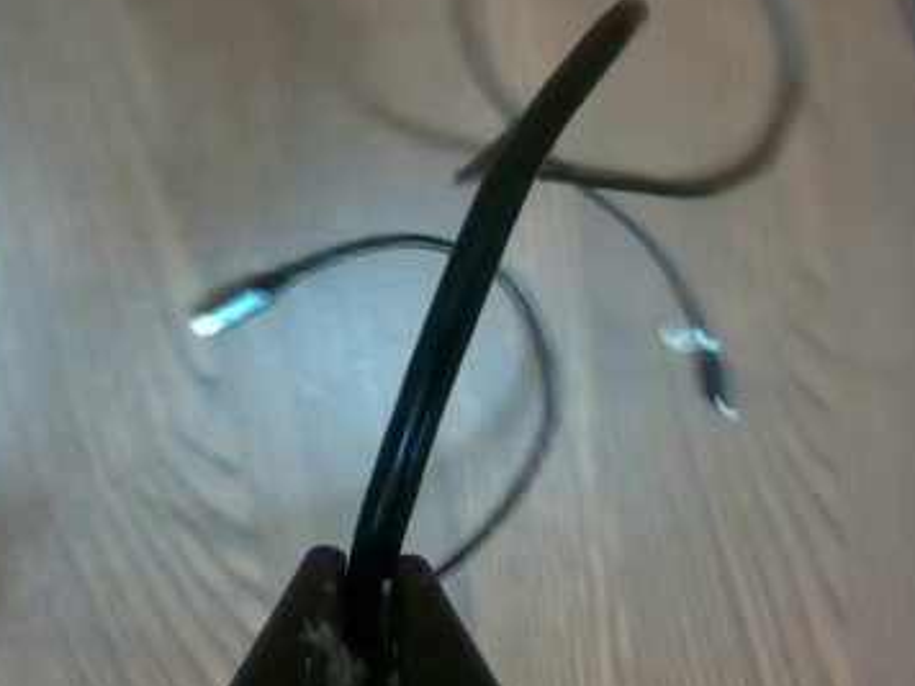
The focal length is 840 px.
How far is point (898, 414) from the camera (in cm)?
41.4
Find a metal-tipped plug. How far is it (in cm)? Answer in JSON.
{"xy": [242, 296], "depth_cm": 34.7}
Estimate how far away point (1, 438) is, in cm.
33.9
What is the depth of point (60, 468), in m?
0.346
